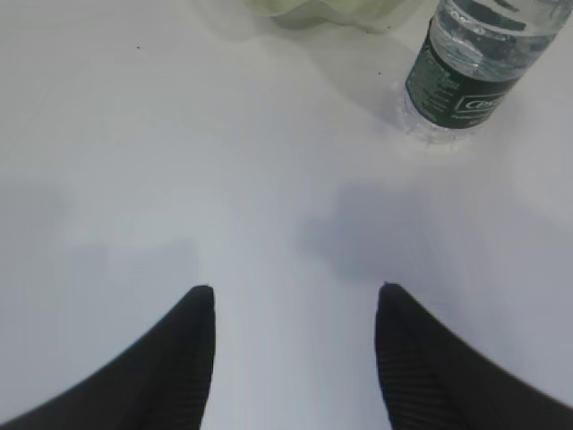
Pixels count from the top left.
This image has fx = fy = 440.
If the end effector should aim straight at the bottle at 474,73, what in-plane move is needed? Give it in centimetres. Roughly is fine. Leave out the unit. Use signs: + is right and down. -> [+10, -5]
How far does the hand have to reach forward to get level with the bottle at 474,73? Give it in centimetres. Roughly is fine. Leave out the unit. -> 14
